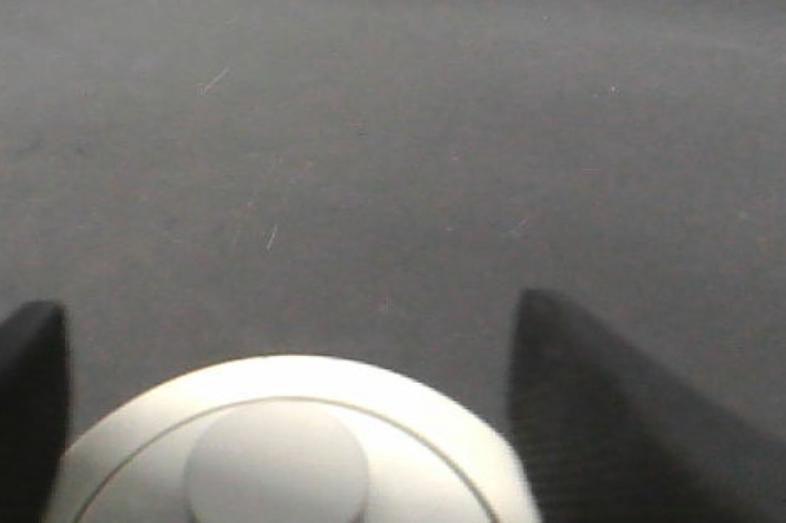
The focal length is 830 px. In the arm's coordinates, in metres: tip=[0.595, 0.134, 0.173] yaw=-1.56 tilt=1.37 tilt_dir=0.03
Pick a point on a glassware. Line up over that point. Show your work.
Glassware: pixel (280, 480)
Spot straight below the gripper: (290, 373)
Offset right in the image ~ -0.001 m
Offset up in the image ~ -0.025 m
Image right, in the arm's axes = (cos(yaw), sin(yaw)) = (cos(-1.56), sin(-1.56)) = (0.011, -1.000)
Image up, in the arm's axes = (-sin(yaw), cos(yaw)) = (1.000, 0.011)
Move = offset right * image right + offset up * image up = -0.001 * (0.011, -1.000) + (-0.025) * (1.000, 0.011) = (-0.025, 0.001) m
Goal = tip + move = (0.595, 0.134) + (-0.025, 0.001) = (0.570, 0.135) m
Length of the move = sqrt((-0.025)**2 + 0.001**2) = 0.025 m
Lined up before moving (within 0.02 m)? 0.025 >= 0.02, so no
